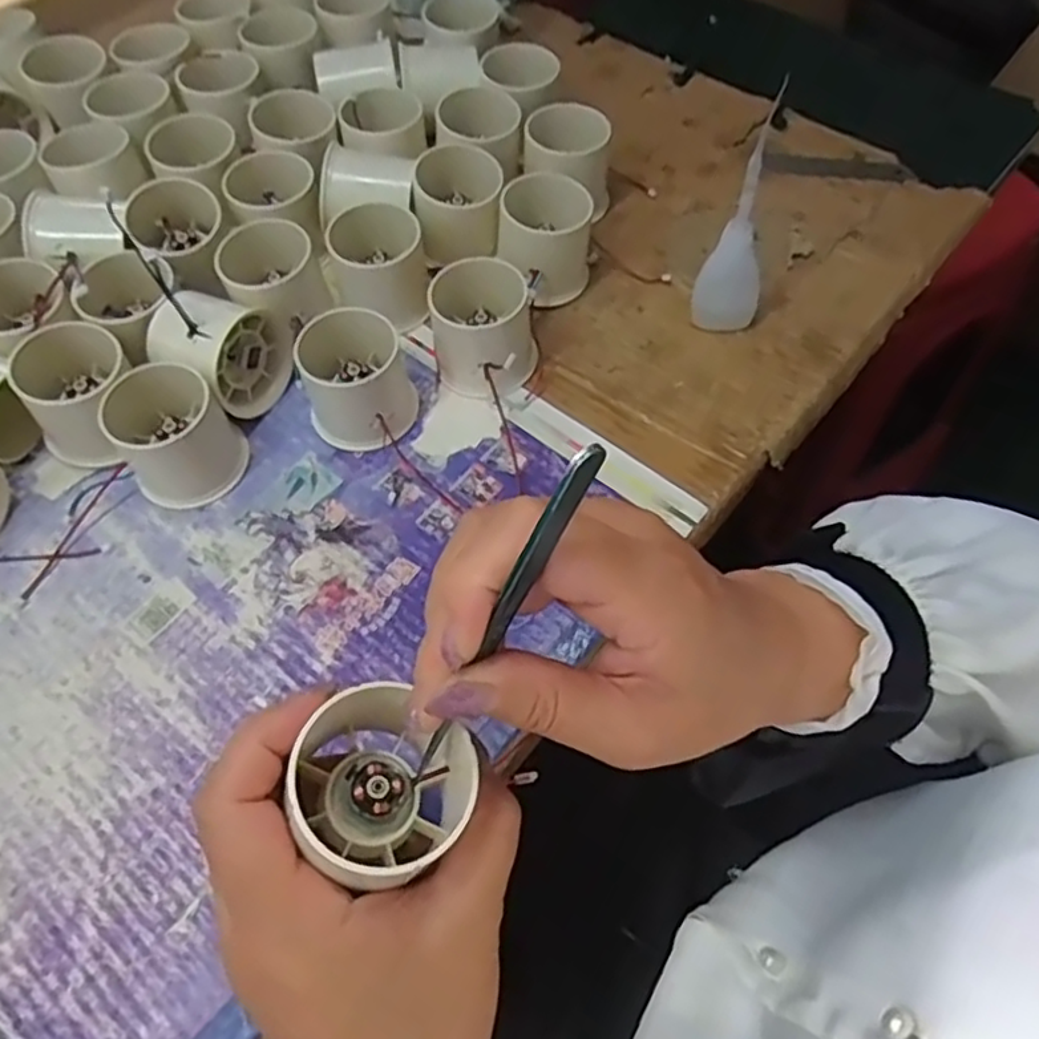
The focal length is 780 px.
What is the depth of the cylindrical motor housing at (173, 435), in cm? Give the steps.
Edge pixels: (131, 368), (218, 499)
True size ≈ 7.8 cm
Size in the image = √((218 − 131)² + (499 − 368)²) = 157 px
Depth = focal length × true size ÷ size in the image = 780 × 7.8 ÷ 157 = 38.8 cm
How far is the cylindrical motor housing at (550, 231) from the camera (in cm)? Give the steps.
Edge pixels: (544, 171), (544, 308)
True size ≈ 7.8 cm
Size in the image = 308 − 171 = 137 px
Depth = focal length × true size ÷ size in the image = 780 × 7.8 ÷ 137 = 44.4 cm
